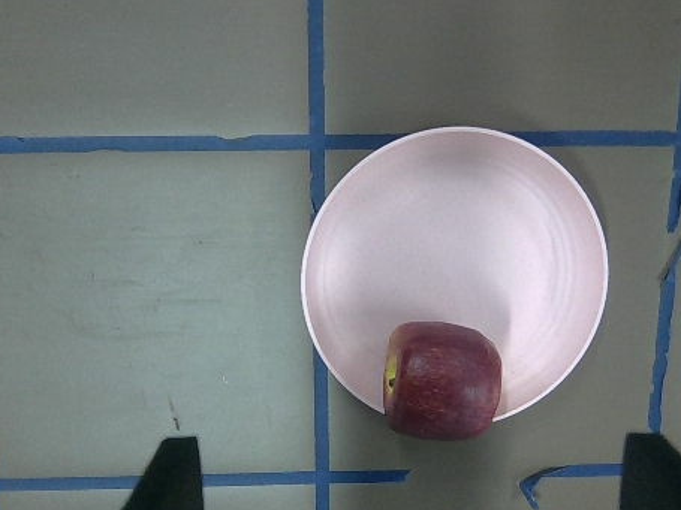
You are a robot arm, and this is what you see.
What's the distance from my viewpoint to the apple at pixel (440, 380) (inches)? about 15.9 inches
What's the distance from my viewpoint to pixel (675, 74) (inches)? about 17.8 inches
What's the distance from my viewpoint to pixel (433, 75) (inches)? about 17.8 inches
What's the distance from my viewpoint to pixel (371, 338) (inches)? about 18.8 inches
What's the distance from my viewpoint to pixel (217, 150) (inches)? about 18.1 inches
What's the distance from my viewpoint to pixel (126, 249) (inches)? about 18.6 inches
